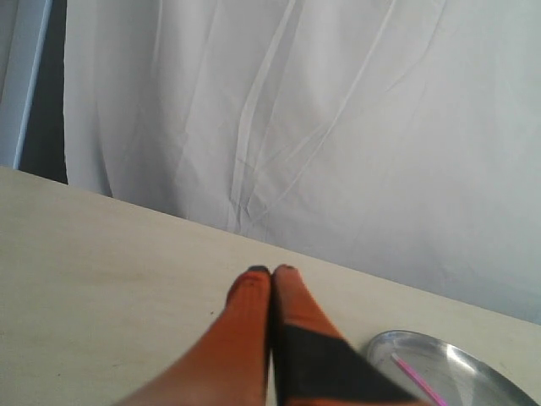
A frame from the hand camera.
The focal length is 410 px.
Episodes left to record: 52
I'd like the distance from the camera to the stick at (x=418, y=383). Answer: 42.4cm
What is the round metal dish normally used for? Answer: It is normally used for holding or serving food or small items.
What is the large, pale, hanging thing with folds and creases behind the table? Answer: It is a white cloth sheet or curtain.
How far is the plate at (x=473, y=364) to pixel (x=466, y=348)? Answer: 12.7cm
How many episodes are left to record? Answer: 52 episodes
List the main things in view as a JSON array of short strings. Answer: ["white curtain", "wooden table", "metal dish", "pink stick", "orange and black gripper fingers"]
Give the depth of pixel (x=14, y=316) relative to the camera. Answer: 35.1cm
Roughly how far is pixel (x=267, y=68) from the stick at (x=418, y=383) in the actual scene? Answer: 46.9cm
